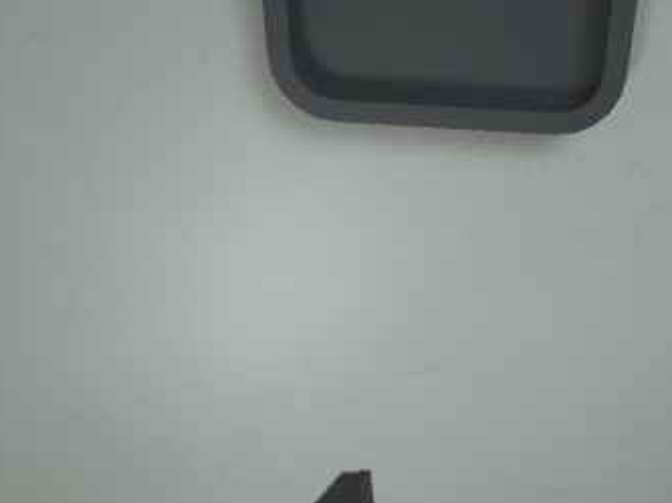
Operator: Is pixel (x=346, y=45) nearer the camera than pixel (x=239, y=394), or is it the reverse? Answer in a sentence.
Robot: Pixel (x=346, y=45) is in front.
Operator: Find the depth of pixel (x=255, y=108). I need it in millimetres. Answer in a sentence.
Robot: I'd estimate 282 millimeters.
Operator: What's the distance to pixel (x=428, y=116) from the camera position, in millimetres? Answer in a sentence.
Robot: Pixel (x=428, y=116) sits about 256 millimeters away.
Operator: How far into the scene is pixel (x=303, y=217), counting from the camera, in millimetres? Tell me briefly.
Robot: Estimated at 300 millimeters.
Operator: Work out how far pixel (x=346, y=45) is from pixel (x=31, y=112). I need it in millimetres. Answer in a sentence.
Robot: It's about 123 millimeters.
